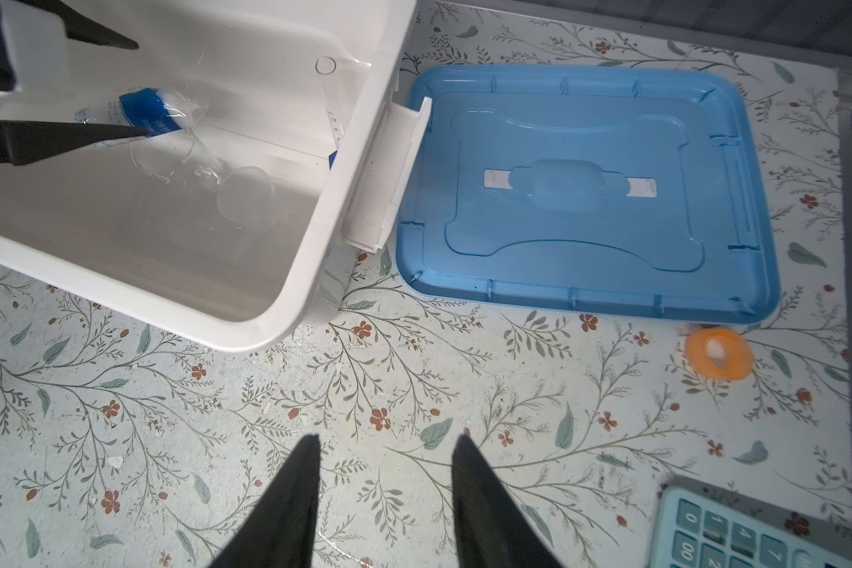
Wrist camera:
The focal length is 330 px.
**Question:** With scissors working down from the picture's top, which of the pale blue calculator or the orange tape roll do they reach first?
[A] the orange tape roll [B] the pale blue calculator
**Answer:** [A] the orange tape roll

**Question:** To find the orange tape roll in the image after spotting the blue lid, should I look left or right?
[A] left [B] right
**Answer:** [B] right

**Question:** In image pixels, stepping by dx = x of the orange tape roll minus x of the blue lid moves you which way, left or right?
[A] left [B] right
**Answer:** [B] right

